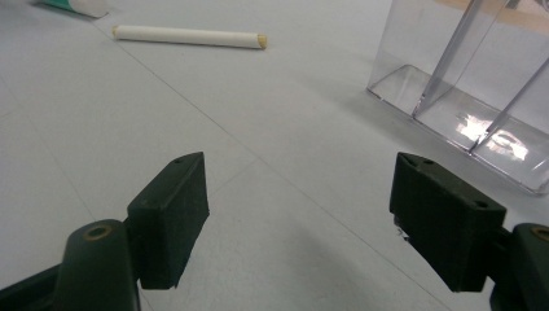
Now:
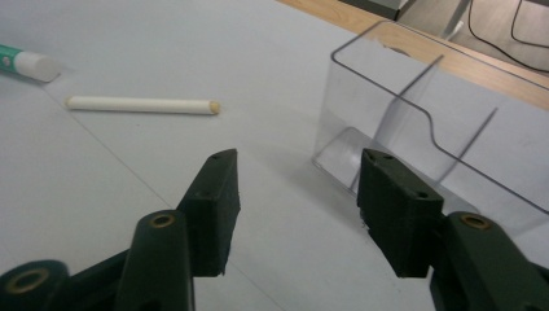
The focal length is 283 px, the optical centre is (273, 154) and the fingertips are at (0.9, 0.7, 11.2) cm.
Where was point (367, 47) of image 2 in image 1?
out of view
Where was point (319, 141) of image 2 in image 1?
[374, 76]
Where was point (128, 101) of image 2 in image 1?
[175, 31]
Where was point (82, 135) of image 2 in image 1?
[126, 59]
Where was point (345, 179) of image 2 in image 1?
[404, 107]
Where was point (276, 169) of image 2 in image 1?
[327, 96]
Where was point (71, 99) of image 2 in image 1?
[118, 27]
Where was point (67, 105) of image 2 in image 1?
[114, 34]
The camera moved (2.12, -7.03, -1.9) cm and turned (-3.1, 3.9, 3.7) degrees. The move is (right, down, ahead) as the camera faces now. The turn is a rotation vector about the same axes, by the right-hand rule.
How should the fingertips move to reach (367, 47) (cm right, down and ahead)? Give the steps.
Same point in image 1: out of view, so can't triangulate
Depth ≈ 18.6 cm
Right of the camera = (x - centre x) × depth / focal length = (367 - 273) × 18.6 / 283 = 6.2 cm
Down from the camera = (y - centre y) × depth / focal length = (47 - 154) × 18.6 / 283 = -7.0 cm
Offset = (right, down, depth) - fingertips = (6.2, -7.0, 18.6) - (0.9, 0.7, 11.2) = (5.3, -7.7, 7.4) cm
Between the fingers? no
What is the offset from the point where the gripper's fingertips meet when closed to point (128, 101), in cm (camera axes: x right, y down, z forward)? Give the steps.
Same point in image 1: (175, 31)
Lens distortion: small
Without the rotation = (175, 31) rotated by (3.1, -3.9, -3.7) degrees = (141, 16)
Shift in y = 16 - 101 = -85 px
Pixels from centre = 16 - 154 = -138 px
Depth = (focal length × move down - pixels from centre × move ahead) / shift = (283 × (-7.03) - (-138) × (-1.9)) / (-85) = (-1989.49 - 262.2) / (-85) = -2251.69 / (-85) = 26.5 cm
Right of the camera = (x - centre x) × depth / focal length = (128 - 273) × 26.5 / 283 = -13.6 cm
Down from the camera = (y - centre y) × depth / focal length = (101 - 154) × 26.5 / 283 = -5.0 cm
Offset = (right, down, depth) - fingertips = (-13.6, -5.0, 26.5) - (0.9, 0.7, 11.2) = (-14.5, -5.7, 15.3) cm
Between the fingers? no
